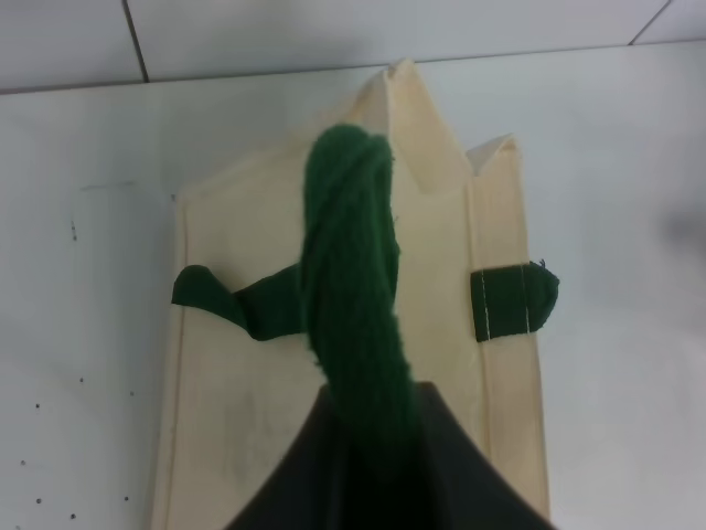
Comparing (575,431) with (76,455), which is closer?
(76,455)

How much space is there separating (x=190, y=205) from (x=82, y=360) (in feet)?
0.419

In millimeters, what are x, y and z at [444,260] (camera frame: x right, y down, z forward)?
(61, -7, 483)

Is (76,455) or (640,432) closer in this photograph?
(76,455)

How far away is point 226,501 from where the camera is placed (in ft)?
1.423

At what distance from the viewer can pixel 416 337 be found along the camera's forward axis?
0.466m

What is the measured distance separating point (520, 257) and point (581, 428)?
0.437 ft

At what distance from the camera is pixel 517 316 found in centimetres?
49.0

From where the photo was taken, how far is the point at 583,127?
1.792ft

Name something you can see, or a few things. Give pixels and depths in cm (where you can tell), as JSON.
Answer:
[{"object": "strap", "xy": [351, 254]}, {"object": "cream bag", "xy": [442, 363], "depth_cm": 46.9}]

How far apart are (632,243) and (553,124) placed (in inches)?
4.48

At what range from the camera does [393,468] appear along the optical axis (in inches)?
3.80

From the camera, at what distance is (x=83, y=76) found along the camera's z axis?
483 millimetres

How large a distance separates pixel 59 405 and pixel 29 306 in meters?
0.070

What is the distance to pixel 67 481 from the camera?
0.436 meters

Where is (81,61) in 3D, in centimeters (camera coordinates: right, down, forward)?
(-19.2, -14.3, 46.6)

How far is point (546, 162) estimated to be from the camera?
0.535m
